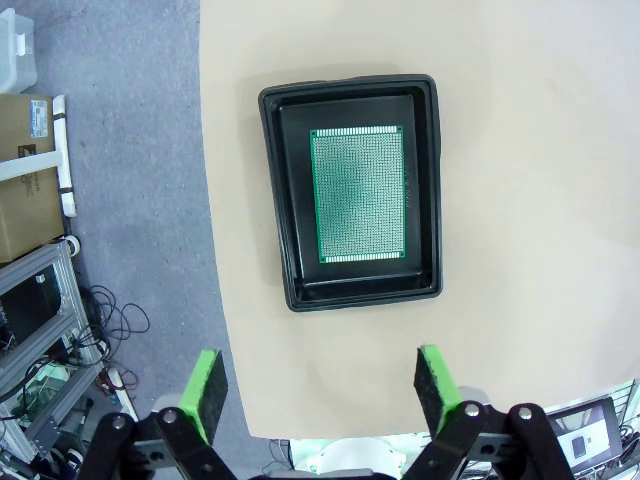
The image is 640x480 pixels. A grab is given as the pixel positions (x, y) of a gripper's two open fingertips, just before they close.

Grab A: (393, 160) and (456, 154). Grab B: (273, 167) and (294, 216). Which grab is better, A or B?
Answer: A

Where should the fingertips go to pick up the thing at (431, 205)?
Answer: [[407, 188], [443, 186]]

